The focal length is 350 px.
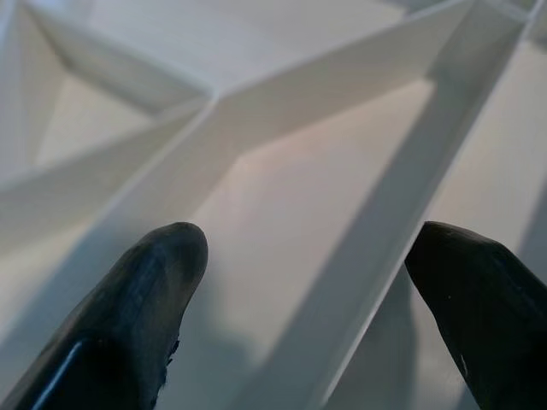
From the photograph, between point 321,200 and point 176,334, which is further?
point 321,200

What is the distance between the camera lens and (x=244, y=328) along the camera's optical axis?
109mm

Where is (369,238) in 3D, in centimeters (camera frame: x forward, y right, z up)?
(11.7, 3.1, -1.2)

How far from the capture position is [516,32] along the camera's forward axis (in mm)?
117

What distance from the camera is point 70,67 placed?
145 mm

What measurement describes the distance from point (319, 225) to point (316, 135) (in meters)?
0.04

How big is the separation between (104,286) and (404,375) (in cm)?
8.3

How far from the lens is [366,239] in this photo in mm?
117

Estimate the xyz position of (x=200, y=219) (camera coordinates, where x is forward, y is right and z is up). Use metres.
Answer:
(0.124, -0.027, -0.006)

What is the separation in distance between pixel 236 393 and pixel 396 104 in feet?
0.39

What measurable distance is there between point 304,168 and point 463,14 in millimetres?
84

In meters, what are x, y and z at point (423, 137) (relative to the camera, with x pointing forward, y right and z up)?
(0.131, 0.056, 0.025)

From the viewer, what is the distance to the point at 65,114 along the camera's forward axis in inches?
5.51

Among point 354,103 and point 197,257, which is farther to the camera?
point 354,103

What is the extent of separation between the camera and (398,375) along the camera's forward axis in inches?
3.87

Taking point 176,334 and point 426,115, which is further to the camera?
point 426,115

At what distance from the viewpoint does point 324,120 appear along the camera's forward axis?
138mm

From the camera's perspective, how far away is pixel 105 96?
0.470 ft

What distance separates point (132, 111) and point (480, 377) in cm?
14.4

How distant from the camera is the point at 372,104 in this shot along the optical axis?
0.14 metres
